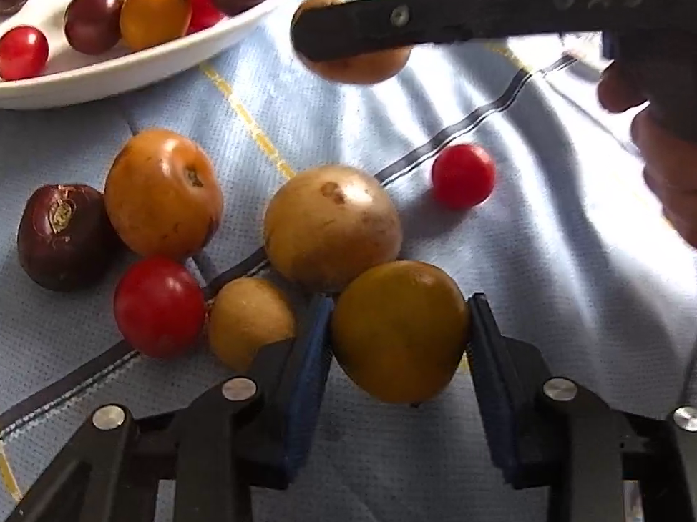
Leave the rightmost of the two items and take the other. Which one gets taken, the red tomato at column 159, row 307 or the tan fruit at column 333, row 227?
The red tomato.

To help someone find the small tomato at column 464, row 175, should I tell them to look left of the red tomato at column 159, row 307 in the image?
No.

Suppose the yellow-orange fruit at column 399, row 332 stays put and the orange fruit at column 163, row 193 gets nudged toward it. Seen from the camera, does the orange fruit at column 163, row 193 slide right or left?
Right.

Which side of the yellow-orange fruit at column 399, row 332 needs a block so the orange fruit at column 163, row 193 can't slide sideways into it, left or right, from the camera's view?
Left.

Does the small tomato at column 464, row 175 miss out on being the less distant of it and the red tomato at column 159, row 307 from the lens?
Yes.

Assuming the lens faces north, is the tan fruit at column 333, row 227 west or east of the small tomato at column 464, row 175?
West.

